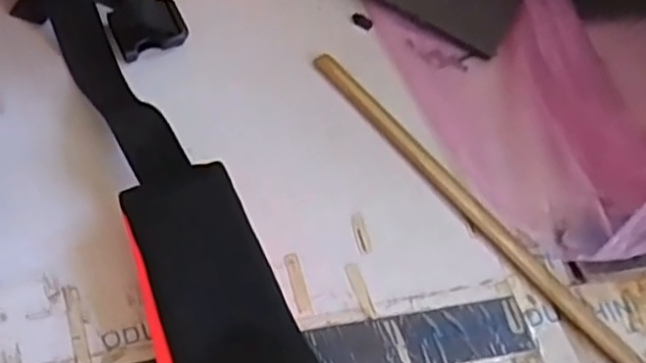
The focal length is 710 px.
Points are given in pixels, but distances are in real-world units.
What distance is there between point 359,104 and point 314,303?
0.550 ft

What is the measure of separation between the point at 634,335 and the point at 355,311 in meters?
0.188

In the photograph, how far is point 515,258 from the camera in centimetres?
53.3

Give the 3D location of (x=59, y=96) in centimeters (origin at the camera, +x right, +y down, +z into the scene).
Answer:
(-20.0, -6.5, 52.0)

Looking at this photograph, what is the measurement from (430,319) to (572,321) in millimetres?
96

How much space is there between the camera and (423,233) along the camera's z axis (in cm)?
53.4

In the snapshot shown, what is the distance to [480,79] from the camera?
60.9 centimetres

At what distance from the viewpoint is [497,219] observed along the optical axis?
0.547 m

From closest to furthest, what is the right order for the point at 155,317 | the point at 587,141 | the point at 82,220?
1. the point at 155,317
2. the point at 82,220
3. the point at 587,141

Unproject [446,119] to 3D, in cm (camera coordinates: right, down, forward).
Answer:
(8.9, -4.5, 58.3)

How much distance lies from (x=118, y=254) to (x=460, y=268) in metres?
0.241

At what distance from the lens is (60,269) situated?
454mm

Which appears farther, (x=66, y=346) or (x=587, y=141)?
(x=587, y=141)

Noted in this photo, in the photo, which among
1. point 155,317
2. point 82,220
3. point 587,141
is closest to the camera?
point 155,317

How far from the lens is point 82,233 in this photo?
472mm

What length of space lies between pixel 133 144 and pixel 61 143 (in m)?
0.063

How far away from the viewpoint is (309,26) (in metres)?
0.609

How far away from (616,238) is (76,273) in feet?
1.187

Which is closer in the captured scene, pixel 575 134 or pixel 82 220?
pixel 82 220

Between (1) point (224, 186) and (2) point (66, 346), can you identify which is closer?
(2) point (66, 346)

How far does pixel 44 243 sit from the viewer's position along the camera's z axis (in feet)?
1.508

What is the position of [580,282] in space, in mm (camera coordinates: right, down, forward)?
(173, 72, 534)

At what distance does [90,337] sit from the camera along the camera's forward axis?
1.427 feet
